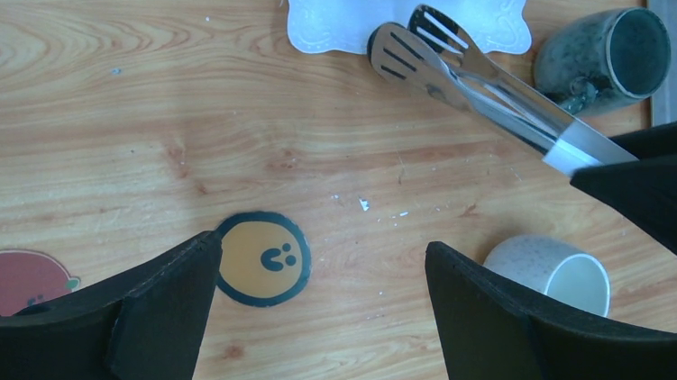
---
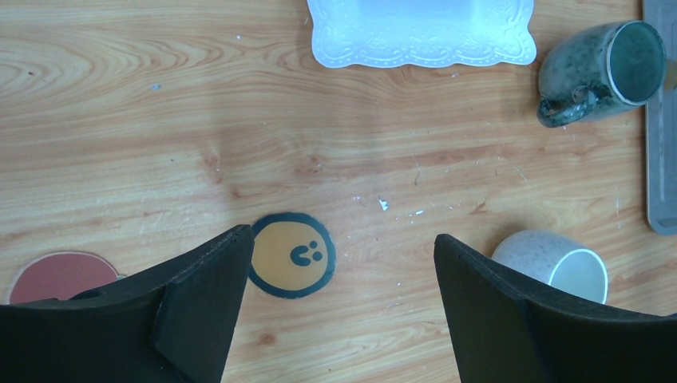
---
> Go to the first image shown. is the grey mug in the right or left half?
right
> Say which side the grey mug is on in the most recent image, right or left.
right
